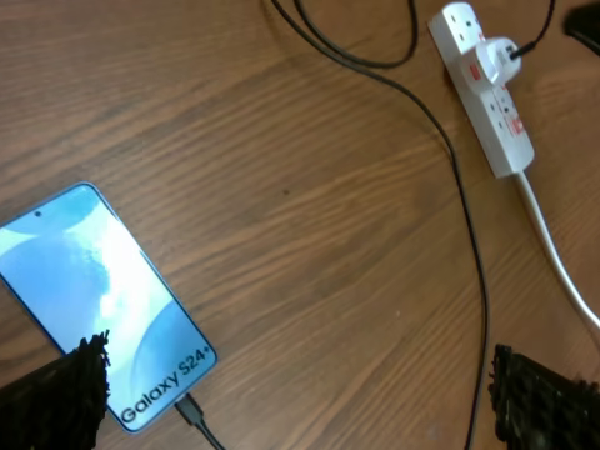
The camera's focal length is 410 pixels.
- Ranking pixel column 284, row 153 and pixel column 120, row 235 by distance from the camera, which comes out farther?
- pixel column 284, row 153
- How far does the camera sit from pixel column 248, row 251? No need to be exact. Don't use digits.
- thirteen inches
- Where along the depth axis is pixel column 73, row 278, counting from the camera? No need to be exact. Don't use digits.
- ten inches
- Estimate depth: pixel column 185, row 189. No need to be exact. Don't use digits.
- twelve inches
